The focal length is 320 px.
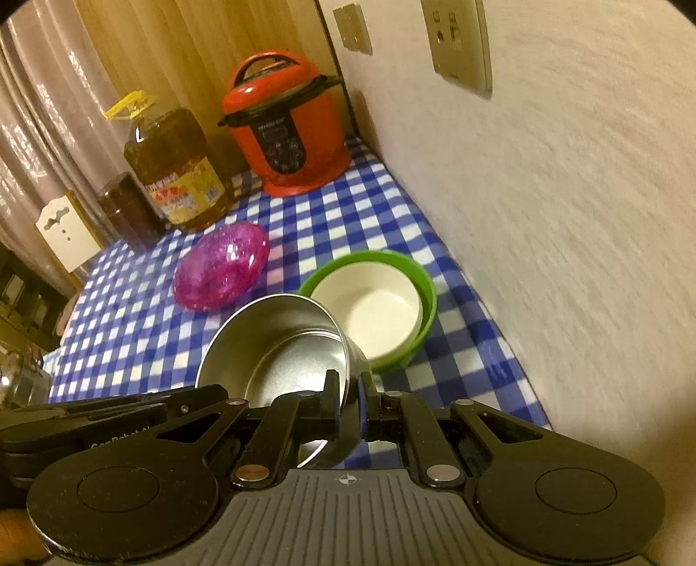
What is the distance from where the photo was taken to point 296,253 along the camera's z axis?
52.4cm

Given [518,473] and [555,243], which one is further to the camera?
[555,243]

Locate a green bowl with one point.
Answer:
(424, 305)

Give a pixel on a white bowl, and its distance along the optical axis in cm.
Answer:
(370,309), 37.7 cm

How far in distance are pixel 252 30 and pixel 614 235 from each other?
2.536 feet

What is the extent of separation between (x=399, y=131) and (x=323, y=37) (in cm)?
38.8

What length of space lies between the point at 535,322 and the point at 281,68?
0.565m

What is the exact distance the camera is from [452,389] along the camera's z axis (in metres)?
0.317

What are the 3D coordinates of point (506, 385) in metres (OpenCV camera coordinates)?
(0.165, 0.088, 0.300)

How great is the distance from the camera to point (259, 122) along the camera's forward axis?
1.620 ft

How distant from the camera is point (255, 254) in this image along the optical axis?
0.486m

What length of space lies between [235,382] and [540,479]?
0.599 ft

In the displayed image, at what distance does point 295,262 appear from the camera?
510 mm

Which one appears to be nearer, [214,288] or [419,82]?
[419,82]

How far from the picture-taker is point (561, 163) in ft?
0.494

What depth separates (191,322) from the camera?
49.2 centimetres

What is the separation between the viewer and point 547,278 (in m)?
0.216

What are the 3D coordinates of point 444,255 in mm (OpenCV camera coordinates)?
(133, -62, 429)
